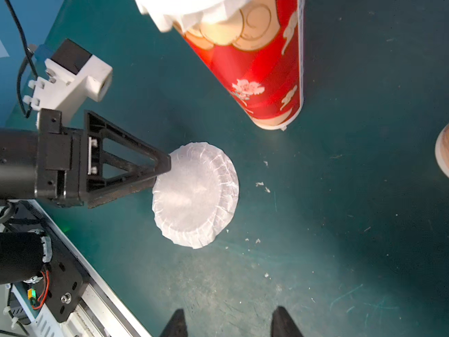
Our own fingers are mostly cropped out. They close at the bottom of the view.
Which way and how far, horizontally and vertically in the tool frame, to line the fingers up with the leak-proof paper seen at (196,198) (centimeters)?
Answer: Aligning the claw with the leak-proof paper seen at (196,198) in the gripper frame takes 3.5 centimeters to the left and 3.6 centimeters down.
